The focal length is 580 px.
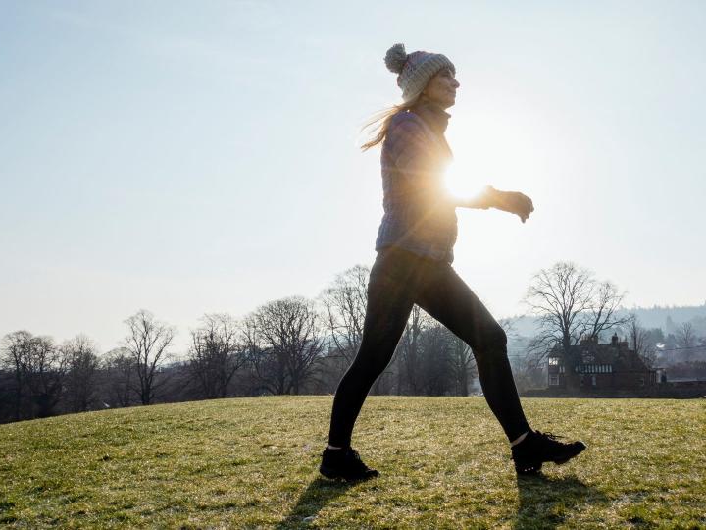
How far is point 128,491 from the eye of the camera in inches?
149

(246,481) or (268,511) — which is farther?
(246,481)

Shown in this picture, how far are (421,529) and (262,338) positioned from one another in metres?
63.9

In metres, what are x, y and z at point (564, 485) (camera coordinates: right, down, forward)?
(1.18, 1.23, 3.21)

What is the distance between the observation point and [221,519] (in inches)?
116

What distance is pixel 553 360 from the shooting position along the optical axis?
66930mm

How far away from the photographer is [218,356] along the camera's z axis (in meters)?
64.5

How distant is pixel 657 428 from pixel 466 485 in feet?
9.70

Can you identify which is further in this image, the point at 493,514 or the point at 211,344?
the point at 211,344

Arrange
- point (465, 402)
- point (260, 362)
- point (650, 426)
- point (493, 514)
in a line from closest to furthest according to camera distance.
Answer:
point (493, 514) → point (650, 426) → point (465, 402) → point (260, 362)

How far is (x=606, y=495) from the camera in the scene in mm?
2955

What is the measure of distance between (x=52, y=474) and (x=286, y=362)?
2249 inches

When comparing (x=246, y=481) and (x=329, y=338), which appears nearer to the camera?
(x=246, y=481)

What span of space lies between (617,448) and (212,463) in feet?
10.4

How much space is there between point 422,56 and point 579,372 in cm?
6371

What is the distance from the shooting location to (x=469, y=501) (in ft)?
9.80

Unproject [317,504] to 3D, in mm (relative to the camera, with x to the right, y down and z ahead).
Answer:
(-191, 1287, 3099)

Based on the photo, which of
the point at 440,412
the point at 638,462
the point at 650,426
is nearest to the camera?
the point at 638,462

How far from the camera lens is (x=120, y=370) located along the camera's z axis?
7335cm

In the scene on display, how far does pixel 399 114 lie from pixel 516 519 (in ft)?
8.48

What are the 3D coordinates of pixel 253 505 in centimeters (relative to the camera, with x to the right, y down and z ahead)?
(-55, 134, 322)

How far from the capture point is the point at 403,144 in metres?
3.77

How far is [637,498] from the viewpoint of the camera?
2896 millimetres
